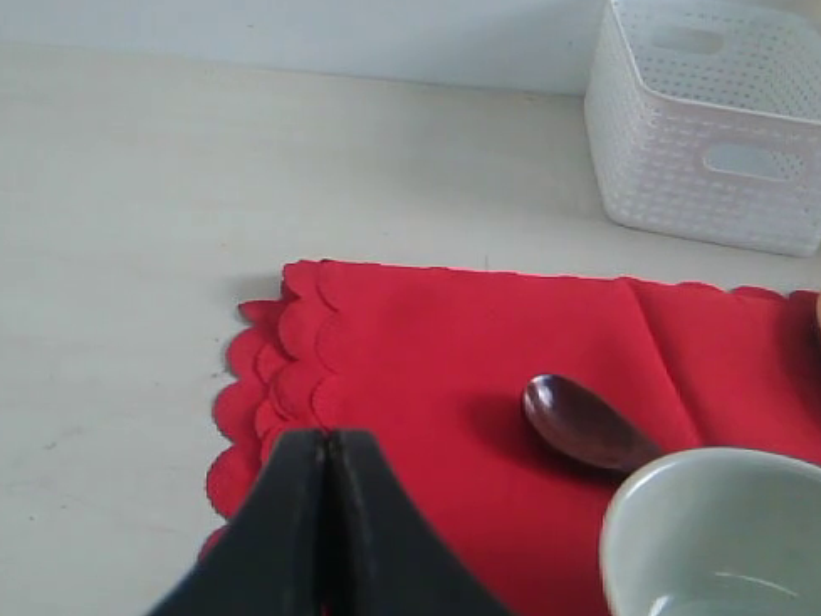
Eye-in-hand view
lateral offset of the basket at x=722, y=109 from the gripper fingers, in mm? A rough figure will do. 212mm to the right, roughly.
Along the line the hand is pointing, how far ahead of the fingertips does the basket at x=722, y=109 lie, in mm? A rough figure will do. The basket at x=722, y=109 is 346mm ahead.
